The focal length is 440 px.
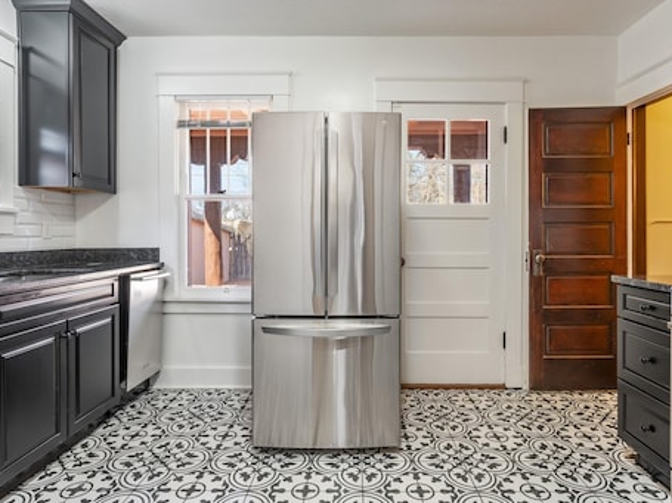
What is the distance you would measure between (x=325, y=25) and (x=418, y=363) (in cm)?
248

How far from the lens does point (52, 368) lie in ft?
7.06

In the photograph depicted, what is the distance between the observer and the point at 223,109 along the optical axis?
3.28 m

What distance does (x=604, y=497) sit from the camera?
187cm

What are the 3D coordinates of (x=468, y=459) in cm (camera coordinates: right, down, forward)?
(67, 104, 221)

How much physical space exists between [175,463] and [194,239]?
1613 mm

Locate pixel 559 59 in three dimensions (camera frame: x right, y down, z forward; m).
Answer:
(1.63, -1.40, 3.09)

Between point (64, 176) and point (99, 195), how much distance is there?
518 millimetres

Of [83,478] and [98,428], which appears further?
[98,428]

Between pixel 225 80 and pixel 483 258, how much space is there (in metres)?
2.30

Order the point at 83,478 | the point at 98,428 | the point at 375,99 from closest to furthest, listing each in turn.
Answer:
the point at 83,478 → the point at 98,428 → the point at 375,99

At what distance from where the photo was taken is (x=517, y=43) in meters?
3.09

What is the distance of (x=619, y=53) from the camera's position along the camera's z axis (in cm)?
304

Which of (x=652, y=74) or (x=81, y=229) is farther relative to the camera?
(x=81, y=229)

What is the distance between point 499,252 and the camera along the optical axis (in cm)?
316

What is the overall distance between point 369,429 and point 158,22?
9.63 feet

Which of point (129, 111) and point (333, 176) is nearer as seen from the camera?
point (333, 176)

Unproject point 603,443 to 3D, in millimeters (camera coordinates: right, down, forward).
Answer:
(1447, 1034, 2340)

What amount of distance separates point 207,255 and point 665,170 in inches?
136

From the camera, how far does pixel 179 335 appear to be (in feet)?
10.9

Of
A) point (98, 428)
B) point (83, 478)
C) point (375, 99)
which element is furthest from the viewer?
point (375, 99)

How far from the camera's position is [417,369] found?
3.21 meters

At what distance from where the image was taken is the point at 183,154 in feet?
10.9
